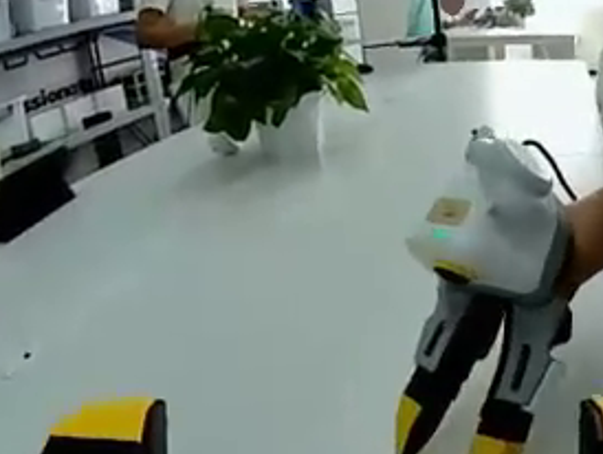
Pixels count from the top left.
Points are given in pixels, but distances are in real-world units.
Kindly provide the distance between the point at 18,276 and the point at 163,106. approximately 81.6 inches
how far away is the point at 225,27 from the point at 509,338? approximately 32.9 inches
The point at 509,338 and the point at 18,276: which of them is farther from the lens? the point at 18,276
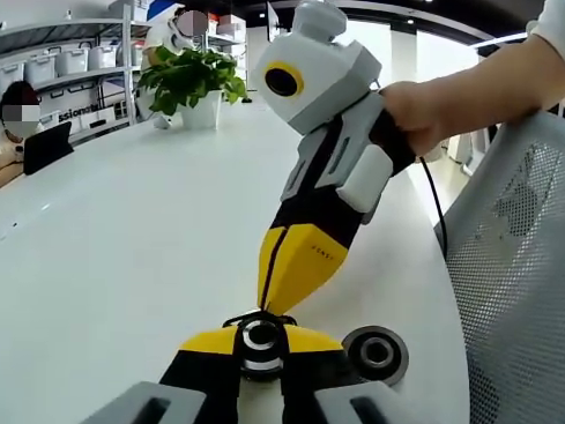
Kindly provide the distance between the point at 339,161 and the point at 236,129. approximately 25.4 inches
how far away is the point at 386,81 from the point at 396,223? approximately 229.3 inches
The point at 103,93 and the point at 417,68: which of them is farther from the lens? the point at 417,68
